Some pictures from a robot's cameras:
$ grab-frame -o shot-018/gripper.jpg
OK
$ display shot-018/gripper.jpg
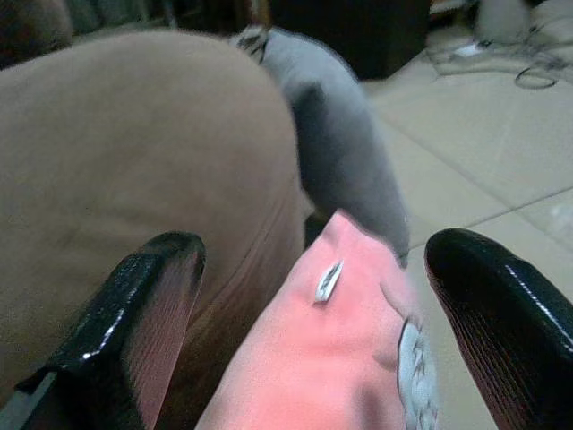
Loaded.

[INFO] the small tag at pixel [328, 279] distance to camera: 22.2 cm.
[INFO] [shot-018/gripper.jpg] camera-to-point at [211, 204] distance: 24.8 cm.
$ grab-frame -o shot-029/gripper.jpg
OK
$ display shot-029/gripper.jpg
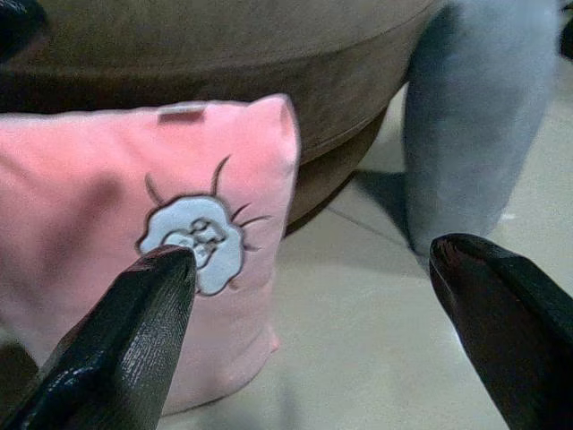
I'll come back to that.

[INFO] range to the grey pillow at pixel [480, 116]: 40.8 cm.
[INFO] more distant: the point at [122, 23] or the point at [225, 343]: The point at [225, 343].
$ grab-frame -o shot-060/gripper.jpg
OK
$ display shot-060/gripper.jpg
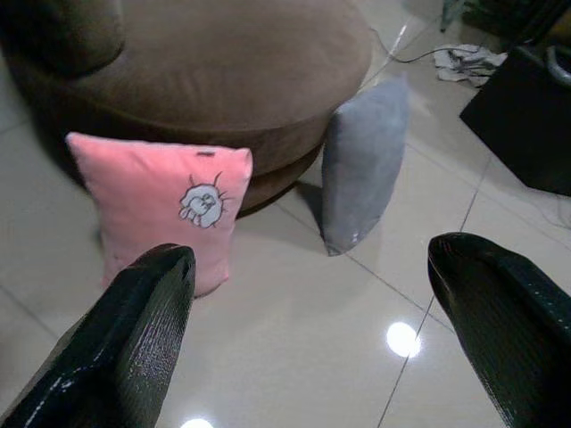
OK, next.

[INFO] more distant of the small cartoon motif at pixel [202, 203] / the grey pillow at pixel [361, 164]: The grey pillow.
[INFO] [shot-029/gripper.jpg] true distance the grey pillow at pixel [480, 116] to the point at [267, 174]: 29.5 cm.
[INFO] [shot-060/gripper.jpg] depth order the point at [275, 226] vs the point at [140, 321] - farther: The point at [275, 226].
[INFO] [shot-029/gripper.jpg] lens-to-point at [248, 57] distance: 27.6 cm.
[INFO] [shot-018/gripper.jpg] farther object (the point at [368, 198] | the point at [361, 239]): The point at [368, 198].
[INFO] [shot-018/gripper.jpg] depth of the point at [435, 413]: 24.2 cm.
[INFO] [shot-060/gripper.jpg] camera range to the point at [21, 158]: 88.9 cm.
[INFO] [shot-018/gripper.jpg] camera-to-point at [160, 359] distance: 7.4 cm.
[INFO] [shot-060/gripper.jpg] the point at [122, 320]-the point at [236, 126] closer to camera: The point at [122, 320].
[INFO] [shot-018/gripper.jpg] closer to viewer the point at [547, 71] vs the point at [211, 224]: The point at [211, 224].
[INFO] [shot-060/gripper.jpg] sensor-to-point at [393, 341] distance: 82.4 cm.
